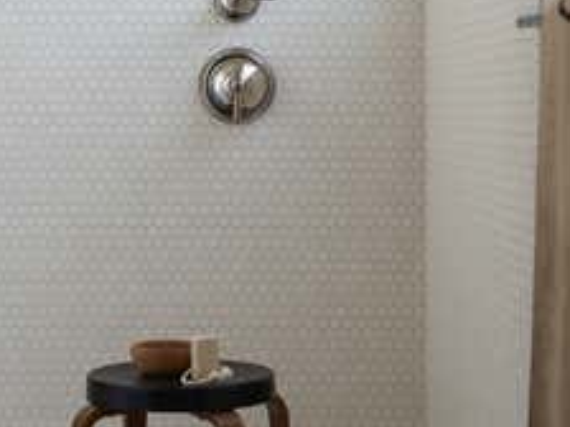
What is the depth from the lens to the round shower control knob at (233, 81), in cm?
389.5
